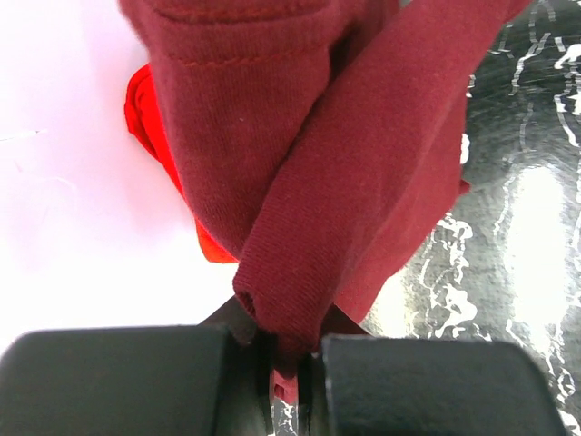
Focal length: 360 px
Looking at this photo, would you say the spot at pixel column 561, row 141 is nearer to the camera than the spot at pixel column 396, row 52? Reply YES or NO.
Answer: NO
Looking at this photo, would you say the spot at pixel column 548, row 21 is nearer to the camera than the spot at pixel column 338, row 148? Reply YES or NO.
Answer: NO
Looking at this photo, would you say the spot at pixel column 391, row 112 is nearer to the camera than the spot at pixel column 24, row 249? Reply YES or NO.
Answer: YES
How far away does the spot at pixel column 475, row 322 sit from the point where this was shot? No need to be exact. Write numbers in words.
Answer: Fourteen inches
